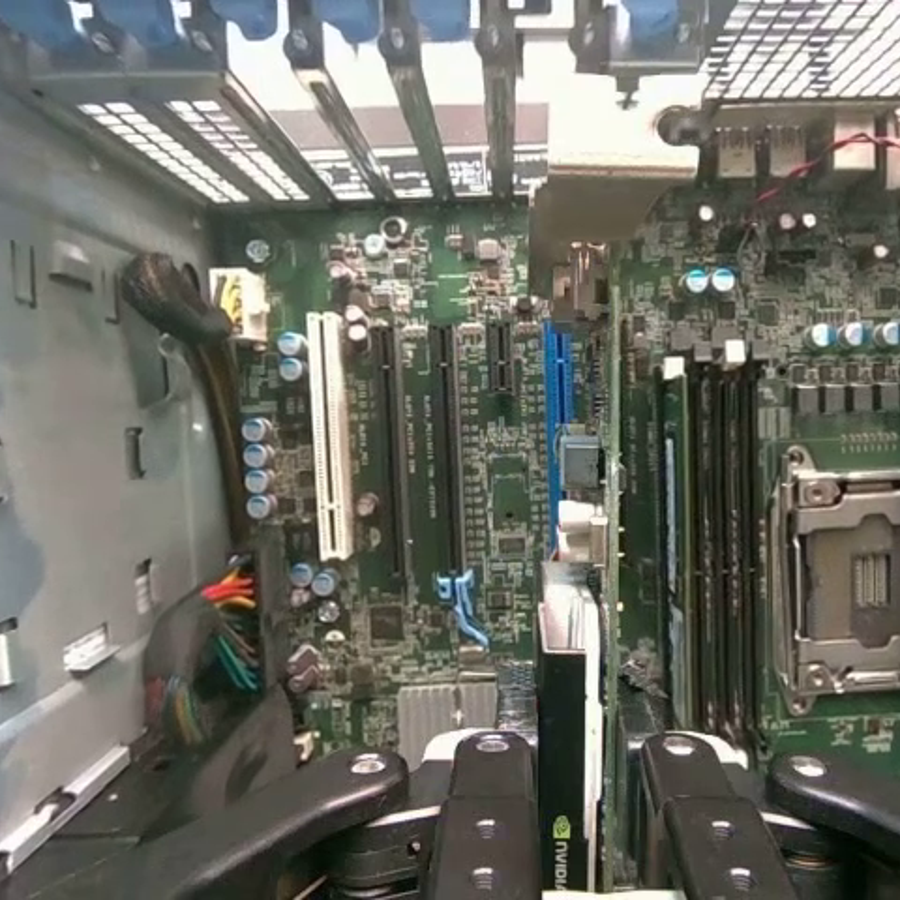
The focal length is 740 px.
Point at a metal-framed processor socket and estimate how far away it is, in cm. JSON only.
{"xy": [870, 580], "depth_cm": 27.7}
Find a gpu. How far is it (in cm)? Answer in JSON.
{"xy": [565, 743], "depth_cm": 12.2}
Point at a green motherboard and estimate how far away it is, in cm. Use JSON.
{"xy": [486, 469], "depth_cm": 27.1}
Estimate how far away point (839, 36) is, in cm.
19.0
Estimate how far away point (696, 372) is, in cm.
25.9
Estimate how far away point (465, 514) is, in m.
0.272
